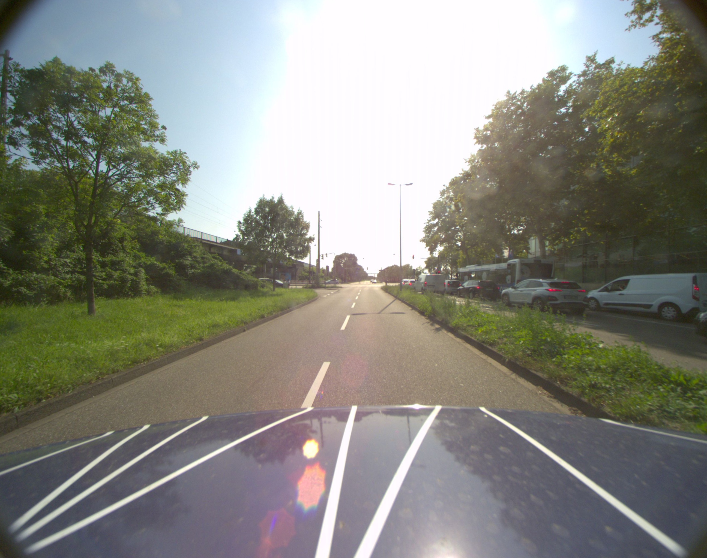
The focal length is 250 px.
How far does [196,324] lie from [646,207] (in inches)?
1146

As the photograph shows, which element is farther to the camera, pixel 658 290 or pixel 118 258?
pixel 118 258

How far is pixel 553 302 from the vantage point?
34.5 ft

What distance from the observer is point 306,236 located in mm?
21505

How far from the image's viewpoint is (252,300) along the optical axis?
14071 millimetres

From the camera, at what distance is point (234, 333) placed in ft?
24.4

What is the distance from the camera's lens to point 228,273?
2073 centimetres

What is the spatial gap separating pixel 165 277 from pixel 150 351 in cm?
1030

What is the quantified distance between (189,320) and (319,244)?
34.0 metres

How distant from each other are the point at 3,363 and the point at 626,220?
28.8 meters

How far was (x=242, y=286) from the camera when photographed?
20.2 metres

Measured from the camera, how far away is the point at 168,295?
1294 cm

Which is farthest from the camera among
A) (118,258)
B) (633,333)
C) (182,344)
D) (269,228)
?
(269,228)

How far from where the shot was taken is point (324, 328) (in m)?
8.48

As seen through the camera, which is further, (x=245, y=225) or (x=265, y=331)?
(x=245, y=225)

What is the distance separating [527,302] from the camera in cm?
1188

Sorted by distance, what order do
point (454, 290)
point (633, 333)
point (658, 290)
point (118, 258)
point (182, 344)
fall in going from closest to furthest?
point (182, 344)
point (633, 333)
point (658, 290)
point (118, 258)
point (454, 290)

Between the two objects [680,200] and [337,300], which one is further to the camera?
[337,300]

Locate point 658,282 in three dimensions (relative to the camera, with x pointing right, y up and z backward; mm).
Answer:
(11835, -39, -9677)

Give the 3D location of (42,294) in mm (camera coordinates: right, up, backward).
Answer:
(-10236, -415, -8126)

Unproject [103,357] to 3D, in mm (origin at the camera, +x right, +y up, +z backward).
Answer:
(-4602, -1385, -4538)

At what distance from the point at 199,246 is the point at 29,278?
52.8 ft

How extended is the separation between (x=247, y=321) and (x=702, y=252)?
30.6m
